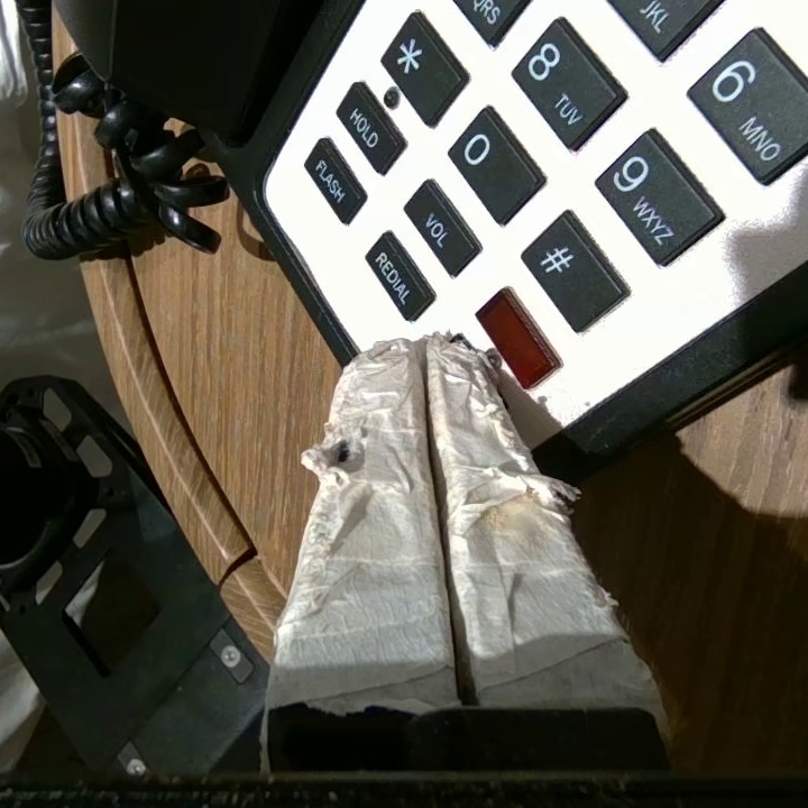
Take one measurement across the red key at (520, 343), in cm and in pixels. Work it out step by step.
True span ≈ 1.6 cm
Endpoints: (490, 299), (545, 378)
Span in the image = √((545 - 490)² + (378 - 299)²) = 96 px
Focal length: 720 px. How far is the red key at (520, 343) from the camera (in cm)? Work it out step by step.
Depth = focal length · true span / span in the image = 720 · 1.6 / 96 = 12.0 cm
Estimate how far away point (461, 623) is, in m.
0.075
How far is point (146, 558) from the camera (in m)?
0.431
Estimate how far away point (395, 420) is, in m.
0.099
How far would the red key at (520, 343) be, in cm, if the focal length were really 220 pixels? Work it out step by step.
Depth = focal length · true span / span in the image = 220 · 1.6 / 96 = 3.7 cm
